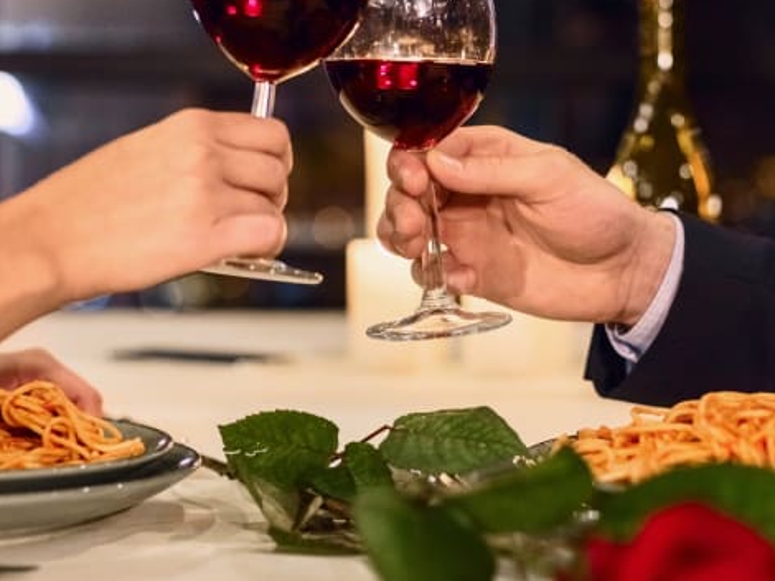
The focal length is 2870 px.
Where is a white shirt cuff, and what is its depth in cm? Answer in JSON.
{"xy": [653, 311], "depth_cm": 162.9}
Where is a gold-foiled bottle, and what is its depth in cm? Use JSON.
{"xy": [663, 118], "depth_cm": 193.7}
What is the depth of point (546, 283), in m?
1.632
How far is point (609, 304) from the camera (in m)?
1.625
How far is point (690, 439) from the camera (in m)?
1.244
